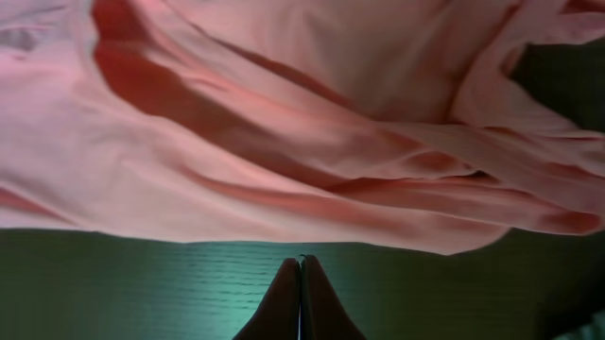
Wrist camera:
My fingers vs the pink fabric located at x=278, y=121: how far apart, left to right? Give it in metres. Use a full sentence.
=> The horizontal offset in the image from the tool tip to the pink fabric located at x=278, y=121 is 0.014 metres to the left.
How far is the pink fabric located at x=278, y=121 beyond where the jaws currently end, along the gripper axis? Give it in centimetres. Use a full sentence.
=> The approach-axis offset between the TCP and the pink fabric located at x=278, y=121 is 11.7 centimetres.
